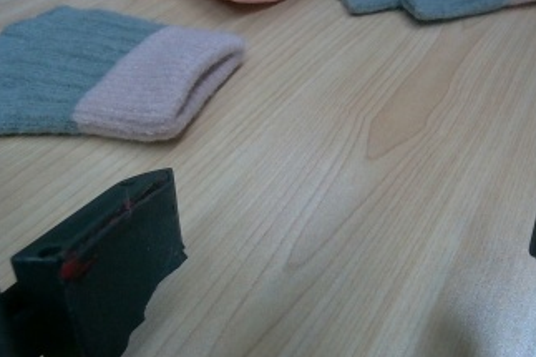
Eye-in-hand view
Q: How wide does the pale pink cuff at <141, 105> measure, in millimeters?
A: Approximately 76 millimeters.
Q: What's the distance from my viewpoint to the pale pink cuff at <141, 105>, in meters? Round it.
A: About 0.16 meters from the camera.
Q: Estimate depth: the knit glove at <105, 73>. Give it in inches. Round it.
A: Roughly 7 inches from the viewpoint.
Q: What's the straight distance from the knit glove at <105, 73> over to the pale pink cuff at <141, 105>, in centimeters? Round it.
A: Best guess: 4 centimeters.
